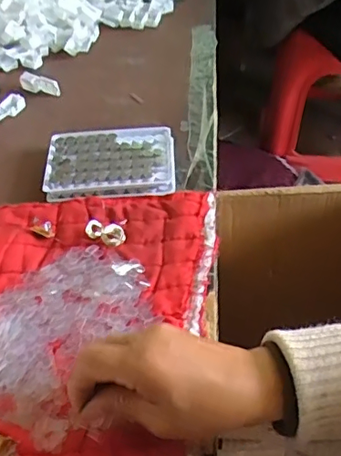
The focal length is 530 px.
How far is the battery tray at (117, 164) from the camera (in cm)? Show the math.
Opposite edges: (44, 171), (175, 161)
Actual span ≈ 13.8 cm
Span in pixels = sqrt((175 - 44)^2 + (171 - 161)^2) = 131 px
Distance = focal length * actual span / span in pixels = 530 * 13.8 / 131 = 55.8 cm
